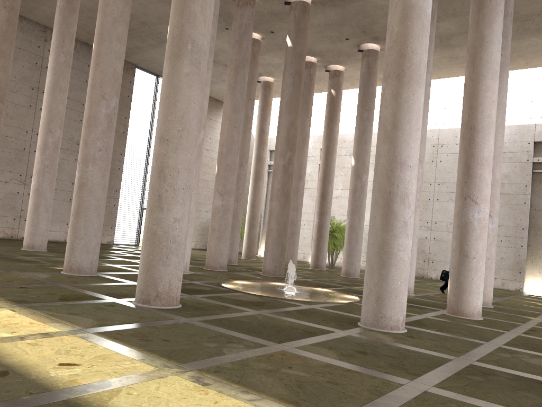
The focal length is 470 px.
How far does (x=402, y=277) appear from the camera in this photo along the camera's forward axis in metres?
8.38

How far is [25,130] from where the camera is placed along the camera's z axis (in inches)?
886

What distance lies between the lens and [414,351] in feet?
22.5

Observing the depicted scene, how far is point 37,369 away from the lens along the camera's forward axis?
4369mm

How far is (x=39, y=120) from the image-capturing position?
75.6 ft

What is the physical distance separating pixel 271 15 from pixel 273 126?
1363cm

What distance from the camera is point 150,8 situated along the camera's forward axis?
65.5ft

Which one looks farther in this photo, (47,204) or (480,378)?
(47,204)

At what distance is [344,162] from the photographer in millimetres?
29146

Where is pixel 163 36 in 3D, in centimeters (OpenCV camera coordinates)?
(-522, -810, 2285)

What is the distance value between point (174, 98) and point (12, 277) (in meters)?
5.36

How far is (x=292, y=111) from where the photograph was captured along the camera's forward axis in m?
17.3

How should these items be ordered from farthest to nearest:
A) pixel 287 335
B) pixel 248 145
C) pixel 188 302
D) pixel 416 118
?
pixel 248 145, pixel 188 302, pixel 416 118, pixel 287 335

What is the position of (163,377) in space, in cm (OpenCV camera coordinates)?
(-104, 167, 452)

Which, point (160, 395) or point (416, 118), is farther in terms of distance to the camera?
point (416, 118)

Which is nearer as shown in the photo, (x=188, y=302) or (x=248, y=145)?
(x=188, y=302)

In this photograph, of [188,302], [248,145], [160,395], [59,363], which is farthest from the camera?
[248,145]

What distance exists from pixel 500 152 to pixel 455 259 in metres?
4.98

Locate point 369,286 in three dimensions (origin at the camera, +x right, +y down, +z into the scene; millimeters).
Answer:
(1781, 1503, 8515)

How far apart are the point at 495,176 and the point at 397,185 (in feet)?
24.8

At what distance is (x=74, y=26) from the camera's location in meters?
18.0

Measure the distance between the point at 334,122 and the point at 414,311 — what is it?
47.4ft

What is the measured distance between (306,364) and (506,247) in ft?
68.5
